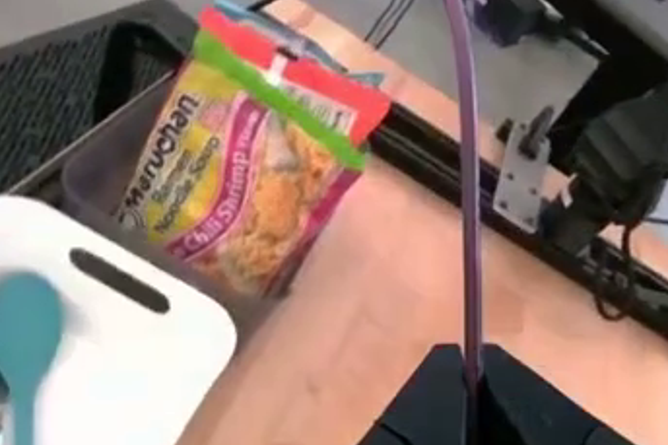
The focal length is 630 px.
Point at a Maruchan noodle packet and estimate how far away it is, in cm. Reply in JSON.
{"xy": [247, 171], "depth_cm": 36.9}
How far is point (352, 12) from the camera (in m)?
2.528
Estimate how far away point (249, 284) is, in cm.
38.6
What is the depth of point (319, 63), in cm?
39.9
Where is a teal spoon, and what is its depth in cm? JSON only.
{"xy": [22, 309], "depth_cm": 32.4}
